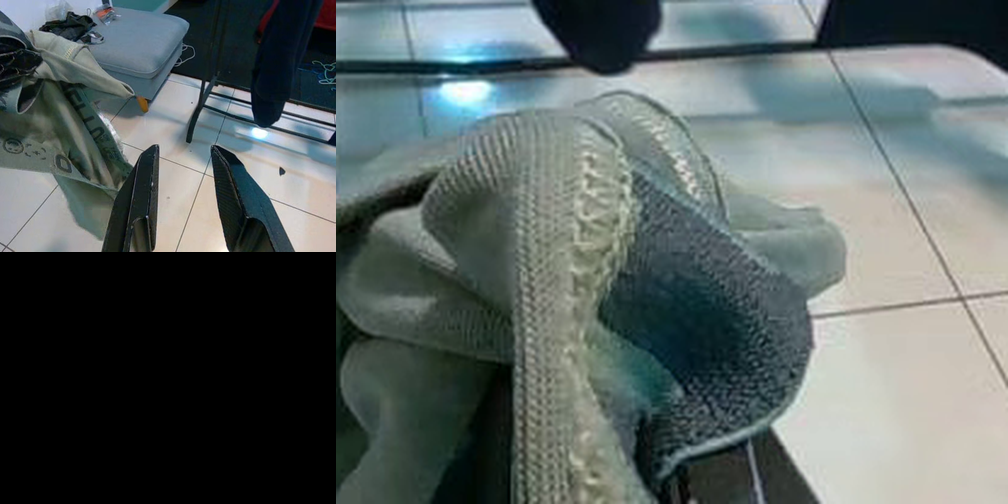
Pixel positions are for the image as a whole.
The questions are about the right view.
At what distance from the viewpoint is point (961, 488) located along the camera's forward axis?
946 millimetres

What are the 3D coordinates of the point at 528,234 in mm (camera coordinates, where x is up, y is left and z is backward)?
(2, 12, -81)

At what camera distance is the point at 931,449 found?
95.9 centimetres

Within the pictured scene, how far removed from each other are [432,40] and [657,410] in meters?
1.076

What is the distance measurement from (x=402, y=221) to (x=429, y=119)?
95.9 cm

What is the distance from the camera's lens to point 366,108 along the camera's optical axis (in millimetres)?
1015

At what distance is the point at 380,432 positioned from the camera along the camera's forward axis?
0.113m

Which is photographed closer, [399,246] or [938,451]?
[399,246]

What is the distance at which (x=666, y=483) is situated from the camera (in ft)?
0.260

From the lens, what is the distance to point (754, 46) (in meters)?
1.146

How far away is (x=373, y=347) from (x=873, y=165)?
1065mm

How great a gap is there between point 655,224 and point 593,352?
0.013 meters

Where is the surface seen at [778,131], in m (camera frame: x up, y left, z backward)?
(0.139, -0.119, -1.135)

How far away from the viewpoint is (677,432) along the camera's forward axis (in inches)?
3.22

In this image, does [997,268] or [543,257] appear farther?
[997,268]

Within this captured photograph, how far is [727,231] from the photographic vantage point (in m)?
0.091

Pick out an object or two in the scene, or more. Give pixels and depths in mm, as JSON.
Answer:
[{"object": "bunched grey-green garment", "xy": [536, 316], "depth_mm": 77}]

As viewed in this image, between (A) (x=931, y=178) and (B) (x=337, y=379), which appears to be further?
(A) (x=931, y=178)
